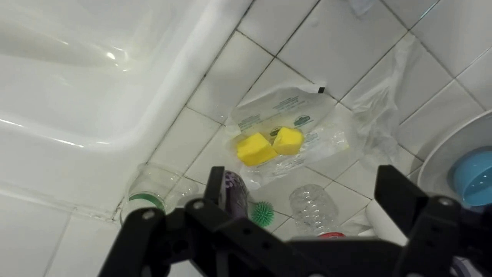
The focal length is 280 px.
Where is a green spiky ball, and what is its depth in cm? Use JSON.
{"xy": [263, 214], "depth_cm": 46.1}
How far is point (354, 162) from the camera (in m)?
0.441
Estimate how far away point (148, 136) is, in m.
0.362
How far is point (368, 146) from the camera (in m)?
0.420
